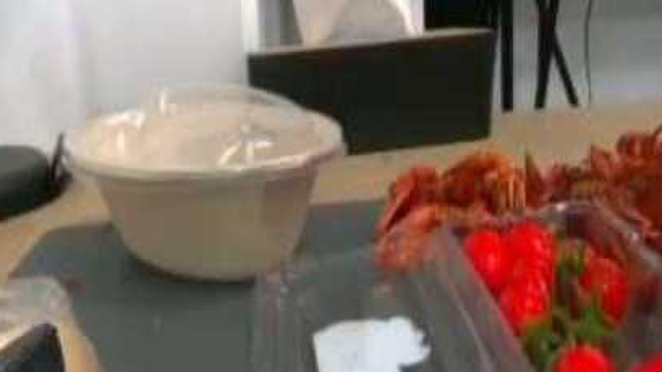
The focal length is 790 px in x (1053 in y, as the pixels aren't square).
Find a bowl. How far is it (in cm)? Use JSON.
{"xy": [203, 175], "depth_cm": 44.6}
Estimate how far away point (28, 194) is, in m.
0.687
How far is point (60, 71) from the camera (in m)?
0.835
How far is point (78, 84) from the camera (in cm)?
83.7
